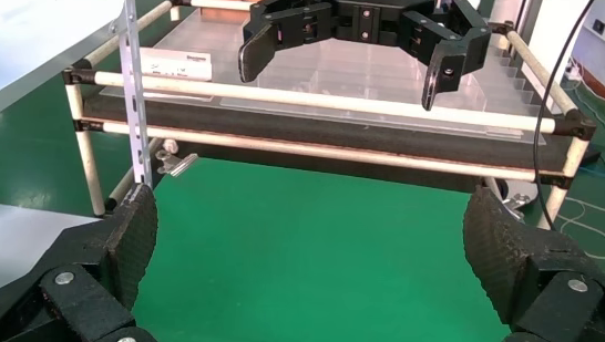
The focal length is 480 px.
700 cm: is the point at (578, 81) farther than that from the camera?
No.

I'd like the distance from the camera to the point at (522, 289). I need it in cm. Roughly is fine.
Maybe 12 cm.

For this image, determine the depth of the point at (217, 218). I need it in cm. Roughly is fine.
It's roughly 71 cm from the lens.

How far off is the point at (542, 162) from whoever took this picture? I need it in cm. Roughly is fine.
Maybe 98 cm.

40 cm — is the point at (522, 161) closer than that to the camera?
No.

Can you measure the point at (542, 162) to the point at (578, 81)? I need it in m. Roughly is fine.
Somewhere around 2.74 m.

